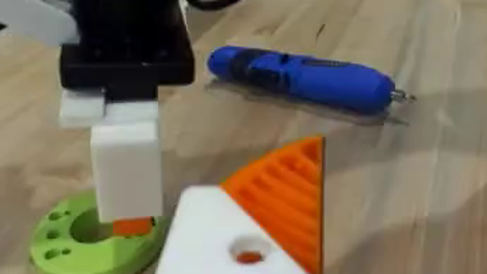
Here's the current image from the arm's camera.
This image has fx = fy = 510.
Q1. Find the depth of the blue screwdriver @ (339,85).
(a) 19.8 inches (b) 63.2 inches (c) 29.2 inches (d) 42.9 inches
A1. (a)

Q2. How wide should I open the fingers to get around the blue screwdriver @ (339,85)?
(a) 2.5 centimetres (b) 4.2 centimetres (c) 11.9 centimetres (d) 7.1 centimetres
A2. (b)

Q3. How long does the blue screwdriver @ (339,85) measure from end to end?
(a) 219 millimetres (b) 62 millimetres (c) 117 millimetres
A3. (a)

